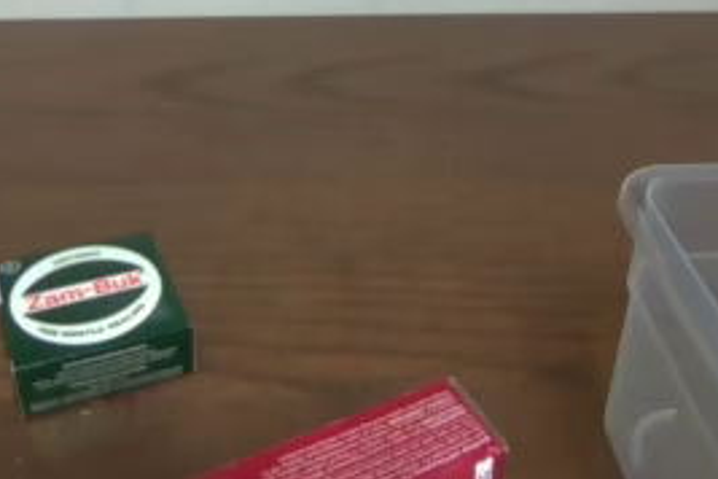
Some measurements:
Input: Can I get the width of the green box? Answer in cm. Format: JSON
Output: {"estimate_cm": 6.3}
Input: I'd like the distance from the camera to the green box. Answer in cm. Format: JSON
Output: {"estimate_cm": 32.4}
